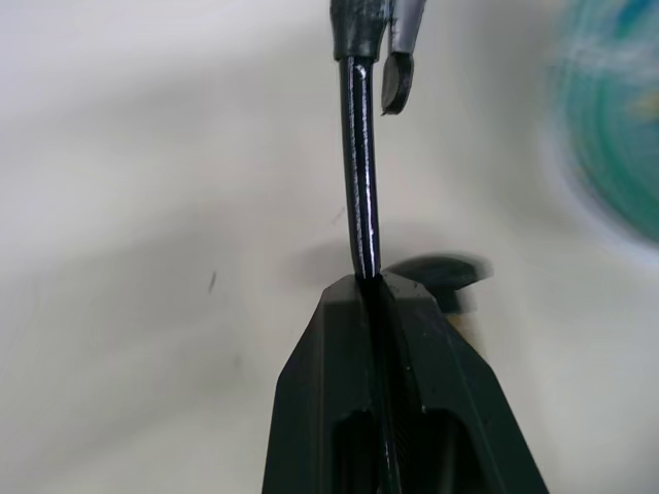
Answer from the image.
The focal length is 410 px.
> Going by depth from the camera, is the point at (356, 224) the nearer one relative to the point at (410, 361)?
no
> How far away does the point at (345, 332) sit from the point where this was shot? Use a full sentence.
The camera sees the point at (345, 332) at a depth of 6.9 centimeters.
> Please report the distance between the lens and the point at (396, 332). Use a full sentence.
The camera is separated from the point at (396, 332) by 6.8 centimeters.
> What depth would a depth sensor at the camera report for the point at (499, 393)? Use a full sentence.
The camera sees the point at (499, 393) at a depth of 6.1 centimeters.
